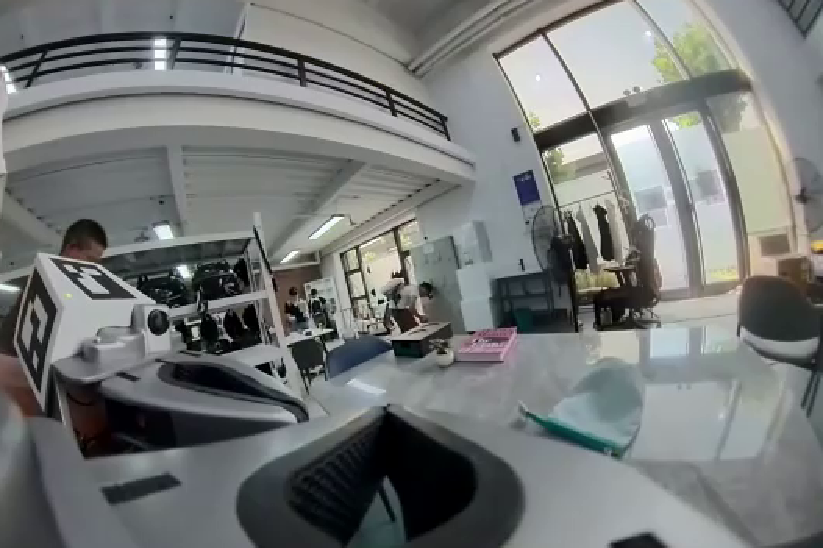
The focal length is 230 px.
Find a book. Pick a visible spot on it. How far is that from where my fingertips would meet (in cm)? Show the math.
Where the fingertips would meet: pixel (371, 399), depth ≈ 10.7 cm
Book: pixel (489, 344), depth ≈ 71.6 cm
Forward = object depth - fingertip depth = 71.6 - 10.7 = 60.9 cm
Right of the fingertips ≈ 34.3 cm
Down from the fingertips ≈ 12.8 cm
Distance = √(forward² + right² + down²) = √(60.9² + 34.3² + 12.8²) = 71.1 cm
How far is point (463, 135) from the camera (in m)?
3.40
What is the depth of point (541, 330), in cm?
264.2
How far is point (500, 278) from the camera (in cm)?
323.3
